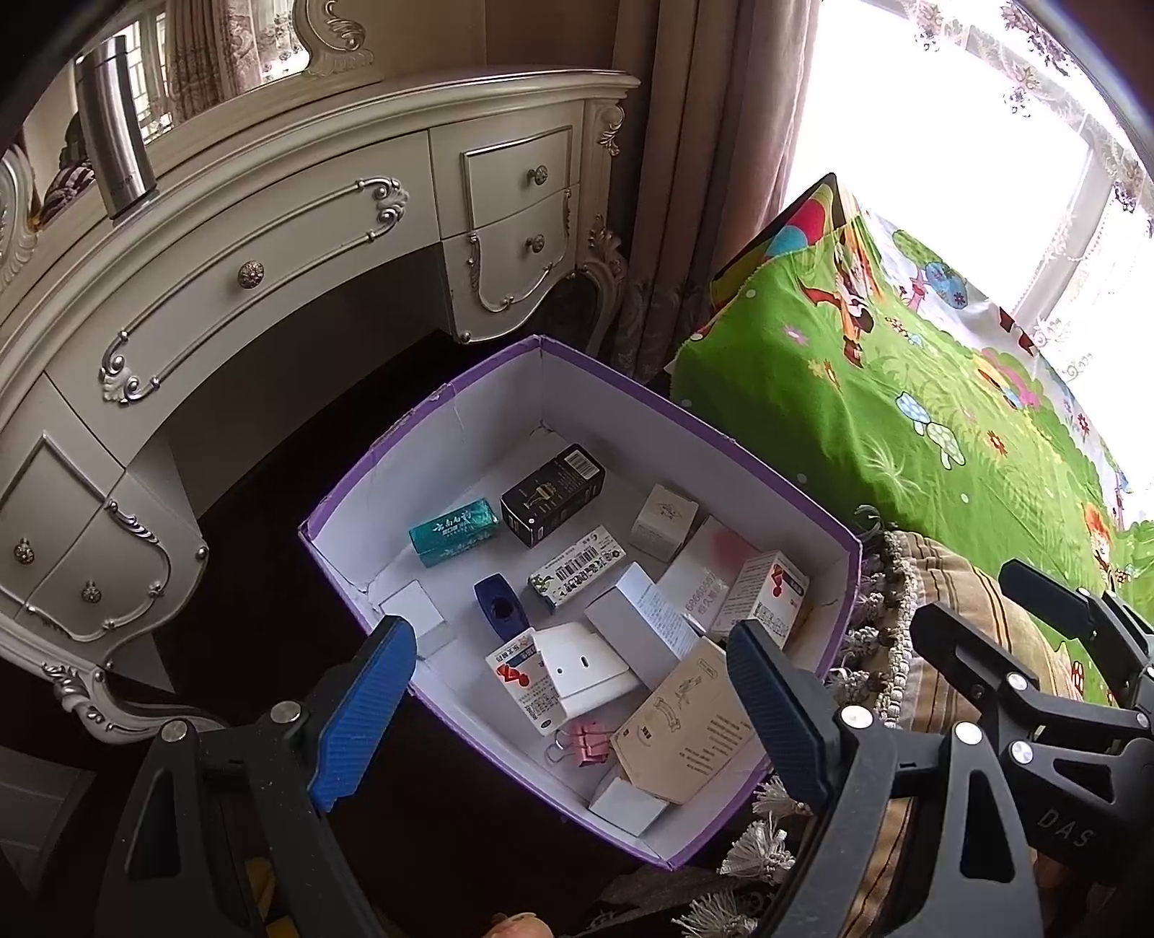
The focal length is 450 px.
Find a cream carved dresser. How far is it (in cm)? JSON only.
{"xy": [482, 177], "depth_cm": 41.5}
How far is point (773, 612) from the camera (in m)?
0.276
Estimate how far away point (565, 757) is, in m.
0.275
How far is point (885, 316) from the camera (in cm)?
43.9
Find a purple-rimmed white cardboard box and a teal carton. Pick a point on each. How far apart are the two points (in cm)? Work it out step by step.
Purple-rimmed white cardboard box: pixel (470, 441), depth ~ 36.2 cm
Teal carton: pixel (467, 525), depth ~ 34.1 cm
Offset in the image plane ~ 6.9 cm
Depth offset = 36.2 - 34.1 = 2.1 cm
Distance = sqrt(offset in the image plane**2 + depth offset**2) = sqrt(6.9**2 + 2.1**2) = 7.2 cm
